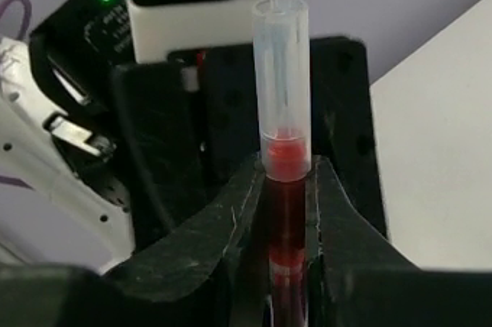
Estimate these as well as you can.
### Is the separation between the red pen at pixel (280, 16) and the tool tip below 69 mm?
yes

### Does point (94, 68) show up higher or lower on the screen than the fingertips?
higher

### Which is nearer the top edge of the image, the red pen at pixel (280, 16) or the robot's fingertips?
the red pen at pixel (280, 16)

